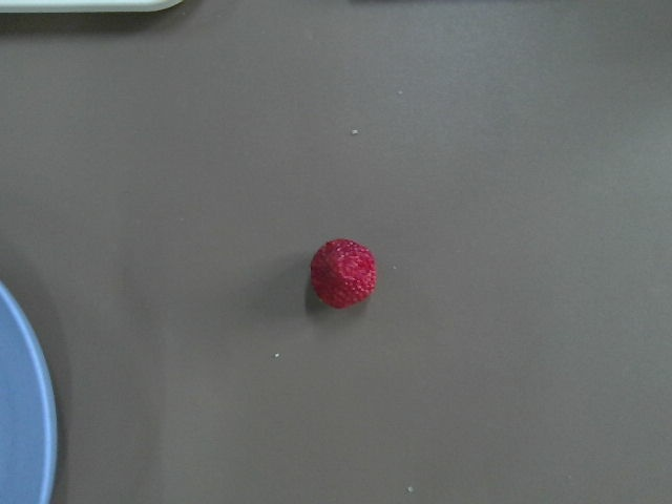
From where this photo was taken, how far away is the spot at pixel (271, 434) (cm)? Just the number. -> 23.2
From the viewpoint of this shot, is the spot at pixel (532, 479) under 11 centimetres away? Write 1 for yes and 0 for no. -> 0
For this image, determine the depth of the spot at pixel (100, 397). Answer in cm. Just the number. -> 24.0
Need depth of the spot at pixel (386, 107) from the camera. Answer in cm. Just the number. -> 25.1
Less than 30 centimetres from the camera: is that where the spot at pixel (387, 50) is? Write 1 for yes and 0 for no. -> 1
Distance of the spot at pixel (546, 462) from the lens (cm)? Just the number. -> 22.3
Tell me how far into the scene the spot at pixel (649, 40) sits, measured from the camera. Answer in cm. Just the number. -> 24.7
